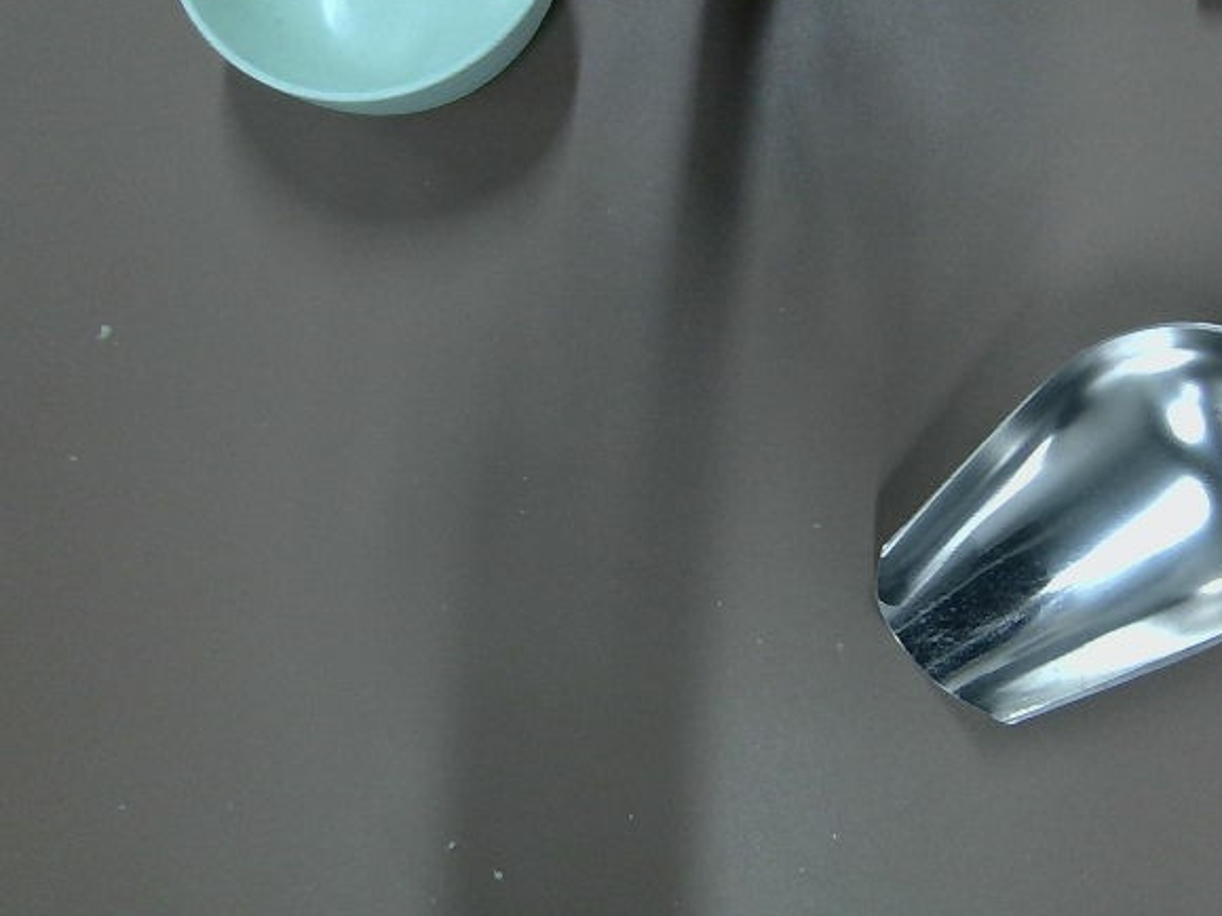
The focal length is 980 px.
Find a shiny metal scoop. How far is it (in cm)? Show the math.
Position in the image: (1155, 503)
Edge pixels: (1070, 361), (1192, 653)
Size in the image = √((1192 − 1070)² + (653 − 361)²) = 316 px
True size ≈ 9.9 cm
Depth = focal length × true size / size in the image = 980 × 9.9 / 316 = 30.7 cm
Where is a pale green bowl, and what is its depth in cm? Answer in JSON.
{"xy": [353, 7], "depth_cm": 35.9}
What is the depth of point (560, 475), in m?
0.349
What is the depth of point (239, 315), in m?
0.363
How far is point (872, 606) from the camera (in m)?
0.337
